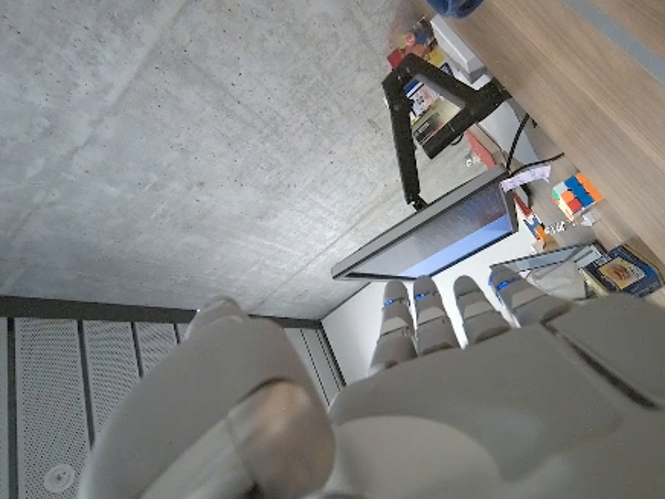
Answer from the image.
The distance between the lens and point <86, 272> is 1.36 m.
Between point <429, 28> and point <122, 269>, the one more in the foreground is point <429, 28>.
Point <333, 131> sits 1.28 m from the camera.
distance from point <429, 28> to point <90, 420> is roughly 1.60 m
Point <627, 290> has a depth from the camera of 0.53 m.
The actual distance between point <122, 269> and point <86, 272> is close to 0.11 m.
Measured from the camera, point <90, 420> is 1.23 m away.
